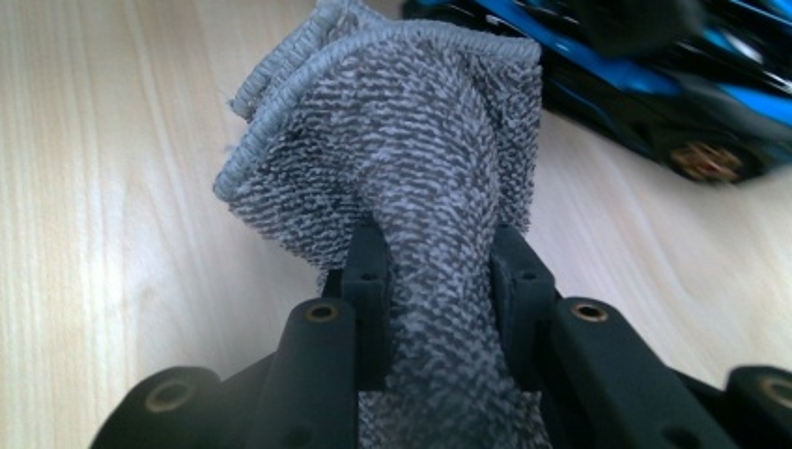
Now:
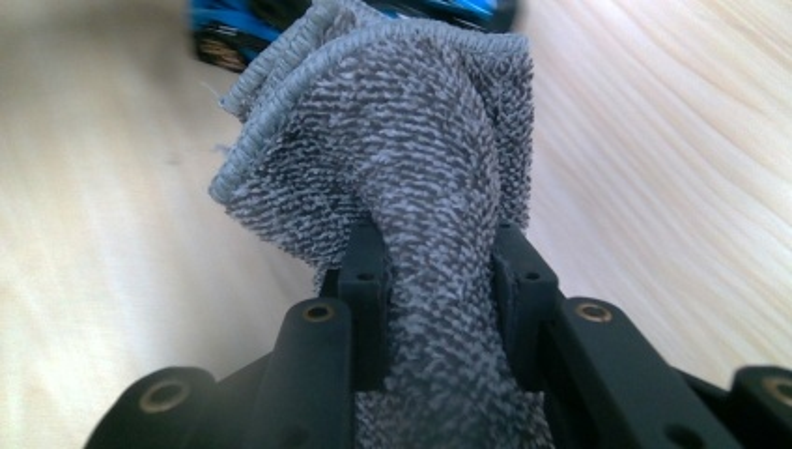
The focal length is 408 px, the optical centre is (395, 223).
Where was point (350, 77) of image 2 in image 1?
moved
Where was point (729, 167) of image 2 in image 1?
out of view
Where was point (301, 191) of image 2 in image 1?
moved
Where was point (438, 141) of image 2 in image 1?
moved
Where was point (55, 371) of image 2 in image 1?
hidden
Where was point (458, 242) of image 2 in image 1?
moved
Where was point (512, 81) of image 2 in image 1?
moved
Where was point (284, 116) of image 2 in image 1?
moved
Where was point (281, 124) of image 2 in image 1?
moved
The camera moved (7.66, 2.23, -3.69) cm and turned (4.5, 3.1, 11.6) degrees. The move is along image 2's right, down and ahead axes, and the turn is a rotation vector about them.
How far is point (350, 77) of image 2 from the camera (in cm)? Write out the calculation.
Match in image 1: it moved, so can't triangulate
Depth by eye: about 7.2 cm
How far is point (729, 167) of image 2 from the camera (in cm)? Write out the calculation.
Match in image 1: out of view, so can't triangulate
Depth by eye: about 16.4 cm
